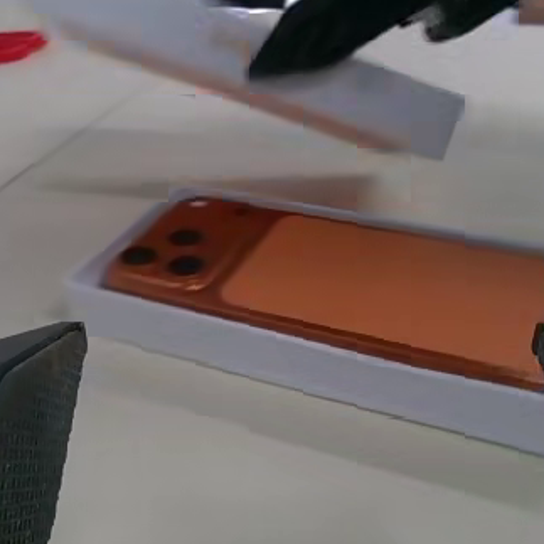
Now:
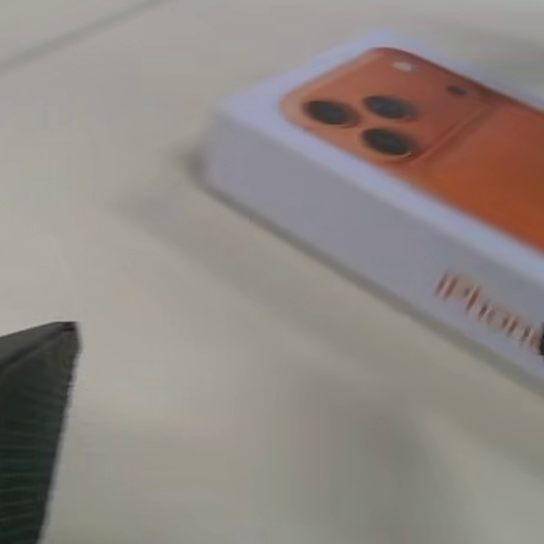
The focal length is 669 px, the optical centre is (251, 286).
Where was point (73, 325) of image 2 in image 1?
on the gripper
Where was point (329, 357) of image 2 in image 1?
[180, 412]
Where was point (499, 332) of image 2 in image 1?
[302, 358]
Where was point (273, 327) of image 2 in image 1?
[135, 402]
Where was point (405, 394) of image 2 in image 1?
[240, 423]
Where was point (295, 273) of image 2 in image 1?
[149, 358]
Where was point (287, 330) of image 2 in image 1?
[145, 401]
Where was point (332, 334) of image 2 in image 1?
[181, 395]
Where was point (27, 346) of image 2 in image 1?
on the gripper
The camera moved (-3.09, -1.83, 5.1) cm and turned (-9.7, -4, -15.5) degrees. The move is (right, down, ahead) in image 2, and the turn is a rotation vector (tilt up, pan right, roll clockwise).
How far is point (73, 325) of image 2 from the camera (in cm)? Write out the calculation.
Match in image 1: it moves with the camera, so can't triangulate
Estimated depth ~ 10.0 cm
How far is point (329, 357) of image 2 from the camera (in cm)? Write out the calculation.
Match in image 1: (180, 412)
Lens distortion: small
Without the rotation = (180, 412) rotated by (9.7, 4, 15.5) degrees = (212, 281)
Shift in x = 212 - 329 = -117 px
Pixels from centre = 212 - 251 = -39 px
Depth = (focal length * move right - pixels from centre * move ahead) / shift = (669 * (-3.09) - (-39) * 5.1) / (-117) = (-2067.21 - (-198.9)) / (-117) = -1868.31 / (-117) = 16.0 cm
